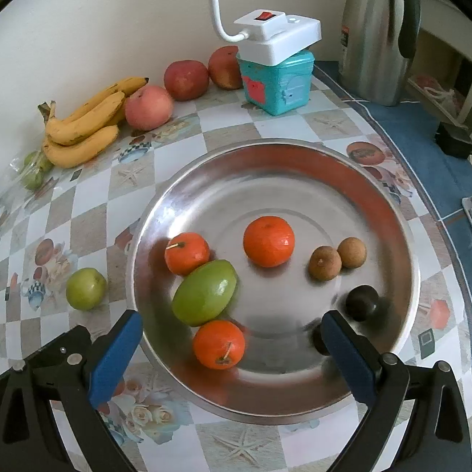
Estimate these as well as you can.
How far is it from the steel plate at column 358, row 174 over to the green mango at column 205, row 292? about 160 millimeters
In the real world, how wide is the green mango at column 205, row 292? about 34 millimeters
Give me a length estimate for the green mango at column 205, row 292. about 54 millimeters
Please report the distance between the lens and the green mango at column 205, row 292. about 149 millimeters
